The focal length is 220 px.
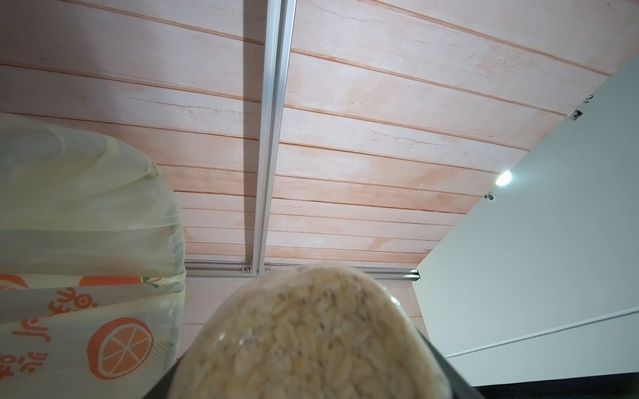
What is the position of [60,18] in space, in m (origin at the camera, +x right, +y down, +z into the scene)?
(-0.284, -0.197, 0.251)

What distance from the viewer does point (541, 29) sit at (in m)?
0.309

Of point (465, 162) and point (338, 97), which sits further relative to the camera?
point (465, 162)

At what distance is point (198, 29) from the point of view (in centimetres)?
27.3

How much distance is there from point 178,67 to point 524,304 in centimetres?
201.9

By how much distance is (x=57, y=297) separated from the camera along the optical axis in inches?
7.60

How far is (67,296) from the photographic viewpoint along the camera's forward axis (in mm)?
196

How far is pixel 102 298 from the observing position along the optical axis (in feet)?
0.686

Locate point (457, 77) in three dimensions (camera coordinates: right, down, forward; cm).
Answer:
(22.8, -18.9, 35.4)

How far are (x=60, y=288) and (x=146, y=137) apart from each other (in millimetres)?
250

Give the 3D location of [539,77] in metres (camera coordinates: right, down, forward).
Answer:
(0.371, -0.196, 0.367)

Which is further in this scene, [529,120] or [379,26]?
[529,120]

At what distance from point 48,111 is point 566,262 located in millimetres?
2069

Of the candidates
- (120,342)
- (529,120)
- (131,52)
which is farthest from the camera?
(529,120)

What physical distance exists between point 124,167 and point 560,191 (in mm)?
1954

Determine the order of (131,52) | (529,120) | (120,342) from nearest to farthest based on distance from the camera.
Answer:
(120,342), (131,52), (529,120)

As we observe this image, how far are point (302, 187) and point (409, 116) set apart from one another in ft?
0.804

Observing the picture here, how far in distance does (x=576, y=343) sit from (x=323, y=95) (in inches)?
72.48

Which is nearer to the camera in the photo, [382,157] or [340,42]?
[340,42]

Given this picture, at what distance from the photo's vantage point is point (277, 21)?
9.28 inches

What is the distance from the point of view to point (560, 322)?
125.5 cm

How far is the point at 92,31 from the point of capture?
262mm

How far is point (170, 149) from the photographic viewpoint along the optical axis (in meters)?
0.388
